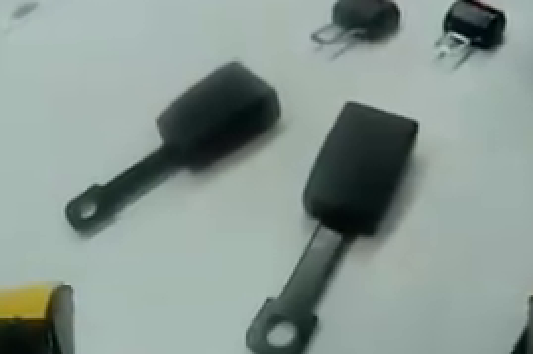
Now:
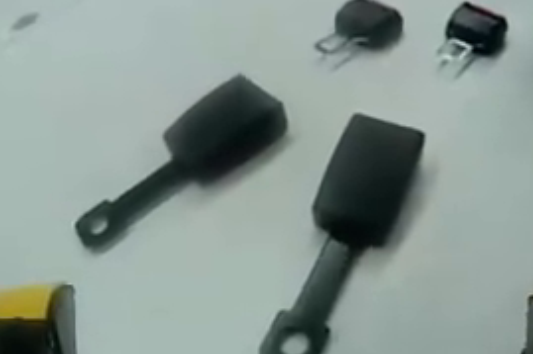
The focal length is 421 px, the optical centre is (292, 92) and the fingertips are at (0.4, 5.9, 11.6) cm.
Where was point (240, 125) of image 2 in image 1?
[233, 111]
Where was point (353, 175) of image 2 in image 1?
[345, 163]
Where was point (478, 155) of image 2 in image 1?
[473, 146]
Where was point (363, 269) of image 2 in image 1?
[353, 258]
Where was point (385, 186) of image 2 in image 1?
[377, 175]
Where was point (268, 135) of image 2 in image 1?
[261, 122]
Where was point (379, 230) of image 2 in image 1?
[370, 219]
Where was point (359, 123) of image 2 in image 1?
[352, 111]
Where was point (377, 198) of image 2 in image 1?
[369, 187]
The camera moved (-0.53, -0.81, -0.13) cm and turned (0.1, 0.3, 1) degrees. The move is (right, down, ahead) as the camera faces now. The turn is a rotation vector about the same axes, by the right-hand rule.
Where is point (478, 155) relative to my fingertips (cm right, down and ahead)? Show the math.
Same point in image 1: (473, 146)
Lens distortion: noticeable, but triangulation still works here
With the camera's turn undone = (473, 146) rotated by (-0.1, -0.3, -1) degrees = (471, 143)
Parallax in y = 143 - 155 = -12 px
Pixels from centre = 143 - 92 = 51 px
Depth = (focal length × move down - pixels from centre × move ahead) / parallax = (421 × (-0.81) - 51 × (-0.13)) / (-12) = (-341.01 - (-6.63)) / (-12) = -334.38 / (-12) = 27.9 cm
Right of the camera ≈ 13.3 cm
Down from the camera ≈ 4.5 cm
From the fingertips = (right, down, depth) - fingertips = (13.3, 4.5, 27.9) - (0.4, 5.9, 11.6) = (12.9, -1.4, 16.3) cm
Between the fingers? no
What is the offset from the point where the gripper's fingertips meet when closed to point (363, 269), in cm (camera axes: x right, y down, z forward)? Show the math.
Same point in image 1: (353, 258)
Lens distortion: too large to triangulate
Estimated depth ≈ 21.5 cm
Right of the camera ≈ 3.9 cm
Down from the camera ≈ 9.8 cm
From the fingertips = (right, down, depth) - fingertips = (3.9, 9.8, 21.5) - (0.4, 5.9, 11.6) = (3.5, 3.9, 9.9) cm
Between the fingers? no
